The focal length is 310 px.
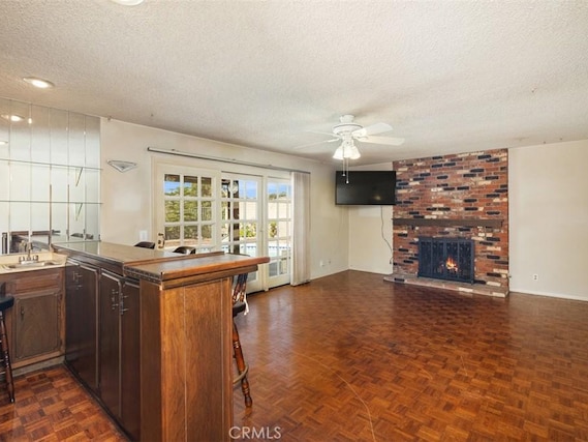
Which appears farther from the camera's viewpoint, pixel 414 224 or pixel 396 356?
pixel 414 224

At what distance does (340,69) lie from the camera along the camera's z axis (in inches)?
89.1

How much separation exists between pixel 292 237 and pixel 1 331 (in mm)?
4104

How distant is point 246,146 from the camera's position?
4.87 metres

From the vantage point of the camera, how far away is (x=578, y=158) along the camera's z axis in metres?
4.72

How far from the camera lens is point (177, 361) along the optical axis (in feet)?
4.65

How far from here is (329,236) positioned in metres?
6.63

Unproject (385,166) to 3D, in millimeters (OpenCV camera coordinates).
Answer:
(1939, -1156, 6616)

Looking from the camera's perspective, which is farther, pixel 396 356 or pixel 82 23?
pixel 396 356

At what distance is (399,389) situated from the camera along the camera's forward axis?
7.67 feet

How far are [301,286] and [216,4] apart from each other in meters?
4.72

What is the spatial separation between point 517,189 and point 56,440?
6.36 meters

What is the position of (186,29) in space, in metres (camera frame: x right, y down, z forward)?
(-0.62, -1.10, 1.78)

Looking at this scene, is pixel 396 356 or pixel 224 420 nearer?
pixel 224 420

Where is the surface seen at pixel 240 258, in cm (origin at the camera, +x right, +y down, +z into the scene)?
(-30, 21, 174)

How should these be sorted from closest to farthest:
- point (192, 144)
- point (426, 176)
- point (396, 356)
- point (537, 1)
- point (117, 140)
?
point (537, 1) → point (396, 356) → point (117, 140) → point (192, 144) → point (426, 176)

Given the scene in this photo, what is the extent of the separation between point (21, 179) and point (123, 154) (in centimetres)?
95

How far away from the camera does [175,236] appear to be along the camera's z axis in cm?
403

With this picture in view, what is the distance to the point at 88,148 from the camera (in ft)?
10.8

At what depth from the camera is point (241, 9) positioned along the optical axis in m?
1.60

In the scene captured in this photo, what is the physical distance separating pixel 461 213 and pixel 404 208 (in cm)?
104

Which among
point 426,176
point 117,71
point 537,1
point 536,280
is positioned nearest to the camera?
point 537,1

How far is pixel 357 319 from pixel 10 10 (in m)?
3.96
